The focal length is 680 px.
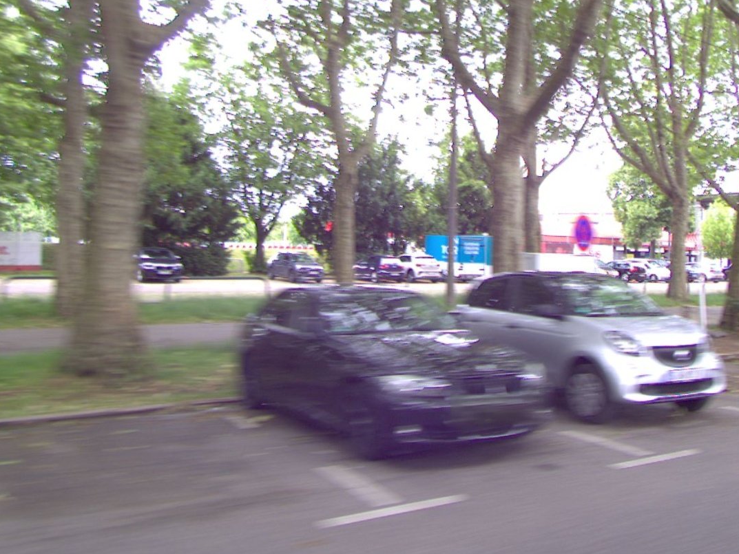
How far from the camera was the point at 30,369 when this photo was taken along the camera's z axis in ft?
29.3

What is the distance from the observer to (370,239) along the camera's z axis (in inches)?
1623

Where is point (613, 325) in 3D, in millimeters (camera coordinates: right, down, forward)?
(2456, 473, 6742)

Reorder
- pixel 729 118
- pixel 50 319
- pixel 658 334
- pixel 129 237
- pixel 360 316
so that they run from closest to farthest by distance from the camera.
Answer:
pixel 658 334, pixel 360 316, pixel 129 237, pixel 50 319, pixel 729 118

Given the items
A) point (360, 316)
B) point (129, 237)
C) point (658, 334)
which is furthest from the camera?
point (129, 237)

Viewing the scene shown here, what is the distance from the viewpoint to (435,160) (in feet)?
151

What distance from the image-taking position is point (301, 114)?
133ft

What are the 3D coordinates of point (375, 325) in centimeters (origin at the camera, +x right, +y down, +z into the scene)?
(7, 52, 775)

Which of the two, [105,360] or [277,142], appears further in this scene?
[277,142]

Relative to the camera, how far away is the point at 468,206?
44.3 m

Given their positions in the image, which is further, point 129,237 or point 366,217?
point 366,217

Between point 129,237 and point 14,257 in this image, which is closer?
point 129,237

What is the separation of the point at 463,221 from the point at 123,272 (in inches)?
1460

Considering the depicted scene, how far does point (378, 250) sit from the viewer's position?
41.3 meters

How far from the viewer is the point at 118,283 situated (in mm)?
9164

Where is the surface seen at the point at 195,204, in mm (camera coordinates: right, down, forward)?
(-8788, -3532, 34680)

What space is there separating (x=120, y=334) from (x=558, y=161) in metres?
16.4

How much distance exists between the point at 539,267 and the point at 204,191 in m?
24.7

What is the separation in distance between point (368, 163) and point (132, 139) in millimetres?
30731

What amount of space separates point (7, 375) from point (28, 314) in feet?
22.1

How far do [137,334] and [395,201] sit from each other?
3146cm

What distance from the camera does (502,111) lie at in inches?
487

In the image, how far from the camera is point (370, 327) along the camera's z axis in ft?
25.3
